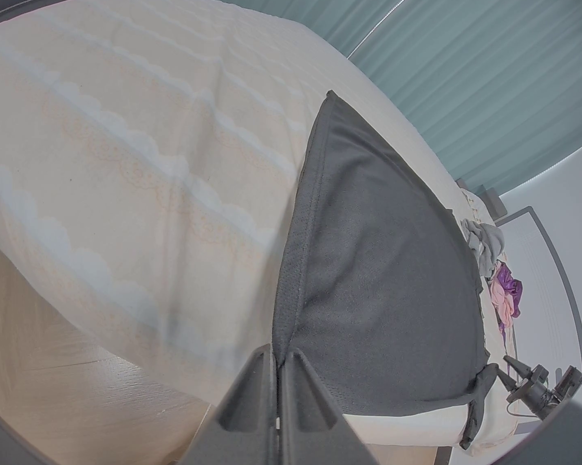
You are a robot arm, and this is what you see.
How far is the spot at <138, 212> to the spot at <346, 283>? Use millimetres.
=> 149
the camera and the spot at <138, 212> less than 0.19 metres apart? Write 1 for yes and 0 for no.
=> 1
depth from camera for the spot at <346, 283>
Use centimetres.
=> 16.0
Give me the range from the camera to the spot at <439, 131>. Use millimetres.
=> 1349
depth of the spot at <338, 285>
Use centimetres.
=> 15.4
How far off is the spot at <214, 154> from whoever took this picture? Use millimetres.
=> 144
